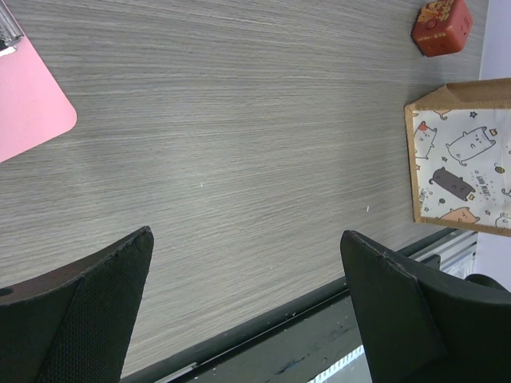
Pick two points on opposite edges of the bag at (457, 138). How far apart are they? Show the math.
Real size ≈ 23.8 cm
Opposite edges: (457, 83), (457, 227)
Size in pixels = 227 - 83 = 144 px
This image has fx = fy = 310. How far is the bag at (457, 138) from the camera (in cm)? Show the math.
Depth = focal length · real size / size in pixels = 310 · 23.8 / 144 = 51.2 cm
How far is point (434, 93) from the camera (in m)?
0.513
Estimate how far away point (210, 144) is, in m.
0.308
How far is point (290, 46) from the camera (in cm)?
34.4
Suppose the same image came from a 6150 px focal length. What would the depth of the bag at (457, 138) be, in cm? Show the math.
Depth = focal length · real size / size in pixels = 6150 · 23.8 / 144 = 1016.5 cm
